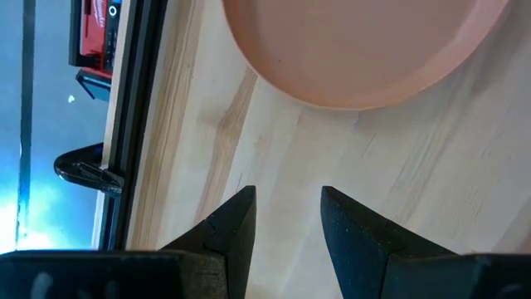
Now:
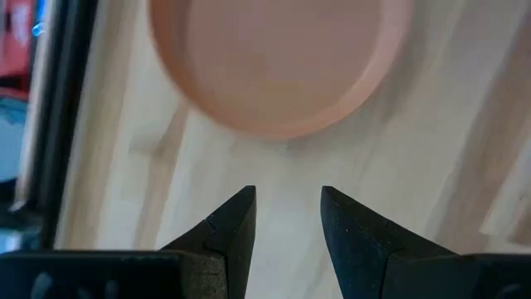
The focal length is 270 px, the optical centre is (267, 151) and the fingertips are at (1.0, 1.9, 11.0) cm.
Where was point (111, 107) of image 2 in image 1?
[182, 76]
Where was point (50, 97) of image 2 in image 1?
[129, 66]
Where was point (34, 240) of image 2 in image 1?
[118, 197]
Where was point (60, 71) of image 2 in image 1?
[139, 39]
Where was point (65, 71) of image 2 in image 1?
[143, 40]
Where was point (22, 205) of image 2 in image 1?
[107, 167]
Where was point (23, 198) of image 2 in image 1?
[108, 162]
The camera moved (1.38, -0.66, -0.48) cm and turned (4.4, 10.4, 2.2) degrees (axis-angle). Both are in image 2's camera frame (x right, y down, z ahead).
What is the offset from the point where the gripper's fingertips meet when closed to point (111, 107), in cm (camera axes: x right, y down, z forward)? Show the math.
Match in image 1: (182, 76)
Lens distortion: small, but the point shifts too little to triangulate reliably
Depth by eye ≈ 23.2 cm
Right of the camera ≈ -13.5 cm
Down from the camera ≈ -3.9 cm
Offset = (right, down, depth) − fingertips = (-13.5, -3.9, 23.2) − (1.0, 1.9, 11.0) = (-14.5, -5.8, 12.2) cm
If I closed now, would that point be between the fingertips? no
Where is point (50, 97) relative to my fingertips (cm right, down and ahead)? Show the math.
Match in image 1: (129, 66)
Lens distortion: small, but the point shifts too little to triangulate reliably
Depth by eye ≈ 21.9 cm
Right of the camera ≈ -17.9 cm
Down from the camera ≈ -4.5 cm
Offset = (right, down, depth) − fingertips = (-17.9, -4.5, 21.9) − (1.0, 1.9, 11.0) = (-18.9, -6.4, 10.9) cm
If I closed now, would that point be between the fingertips? no
